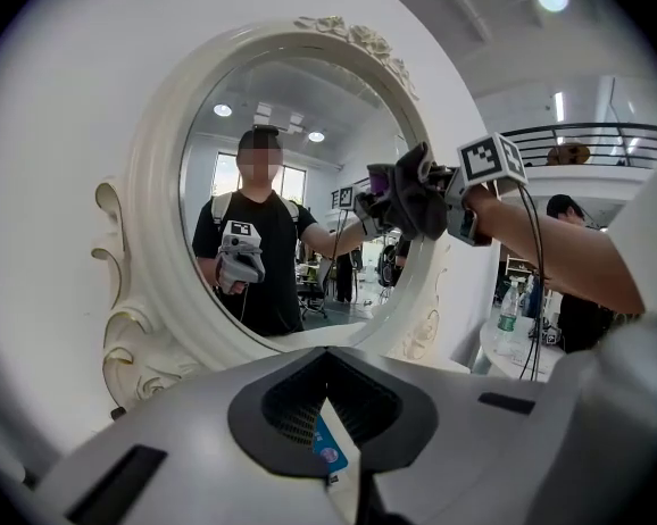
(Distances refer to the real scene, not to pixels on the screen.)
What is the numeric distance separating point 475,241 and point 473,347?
3.505 ft

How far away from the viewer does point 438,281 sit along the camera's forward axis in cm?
37.7

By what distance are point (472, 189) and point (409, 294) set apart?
0.231 meters

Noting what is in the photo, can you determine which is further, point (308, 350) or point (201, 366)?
point (201, 366)

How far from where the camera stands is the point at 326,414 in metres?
0.232

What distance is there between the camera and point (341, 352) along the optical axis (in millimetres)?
95

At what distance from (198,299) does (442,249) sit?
464 mm

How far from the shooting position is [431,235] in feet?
0.983

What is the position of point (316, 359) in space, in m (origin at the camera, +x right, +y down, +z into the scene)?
(-0.007, 0.056, 0.090)

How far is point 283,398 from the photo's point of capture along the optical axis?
0.064 meters

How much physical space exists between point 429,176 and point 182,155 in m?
0.363

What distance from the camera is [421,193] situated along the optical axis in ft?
0.915

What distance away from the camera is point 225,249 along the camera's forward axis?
0.350 m

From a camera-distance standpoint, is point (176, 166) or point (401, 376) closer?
point (401, 376)

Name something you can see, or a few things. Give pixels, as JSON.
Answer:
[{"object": "mirror", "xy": [293, 193]}]

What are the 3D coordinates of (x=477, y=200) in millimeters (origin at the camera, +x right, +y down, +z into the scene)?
(224, -94, 203)

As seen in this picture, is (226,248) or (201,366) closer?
(201,366)

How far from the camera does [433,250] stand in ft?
1.130
